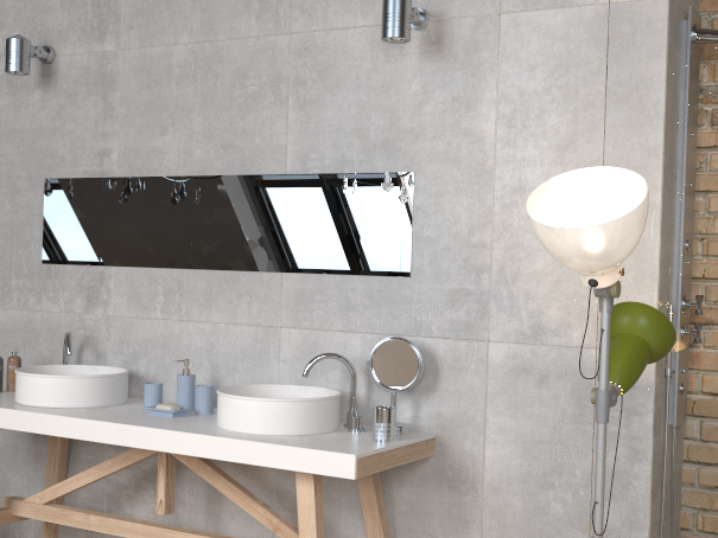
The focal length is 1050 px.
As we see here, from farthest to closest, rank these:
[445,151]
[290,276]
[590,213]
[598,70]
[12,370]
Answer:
[12,370]
[290,276]
[445,151]
[598,70]
[590,213]

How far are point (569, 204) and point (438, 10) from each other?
1.56 meters

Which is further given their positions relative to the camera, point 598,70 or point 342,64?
point 342,64

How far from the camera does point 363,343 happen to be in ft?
12.7

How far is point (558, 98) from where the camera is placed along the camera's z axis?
11.5ft

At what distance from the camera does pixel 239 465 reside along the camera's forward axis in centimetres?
414

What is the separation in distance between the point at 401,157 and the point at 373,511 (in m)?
1.28

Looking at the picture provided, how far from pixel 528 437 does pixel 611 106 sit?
126cm

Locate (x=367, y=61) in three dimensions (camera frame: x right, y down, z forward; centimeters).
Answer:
(3, -77, 388)

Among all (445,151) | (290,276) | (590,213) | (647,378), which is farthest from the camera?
(290,276)

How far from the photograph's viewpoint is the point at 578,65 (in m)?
3.47

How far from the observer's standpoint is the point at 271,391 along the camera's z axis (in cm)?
395

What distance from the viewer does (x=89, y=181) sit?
4556 millimetres

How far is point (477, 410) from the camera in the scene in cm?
363

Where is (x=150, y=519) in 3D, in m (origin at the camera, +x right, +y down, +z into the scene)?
(-0.86, 1.04, 4.36)

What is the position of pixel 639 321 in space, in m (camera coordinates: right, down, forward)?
(0.67, 0.13, 2.50)

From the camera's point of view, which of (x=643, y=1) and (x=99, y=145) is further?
(x=99, y=145)

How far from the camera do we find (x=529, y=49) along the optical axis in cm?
356

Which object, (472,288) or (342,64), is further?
(342,64)

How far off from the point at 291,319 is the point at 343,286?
27 cm

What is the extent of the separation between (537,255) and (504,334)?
29cm

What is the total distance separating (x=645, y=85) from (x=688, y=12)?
8.3 inches

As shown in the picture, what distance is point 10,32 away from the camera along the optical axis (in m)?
4.83
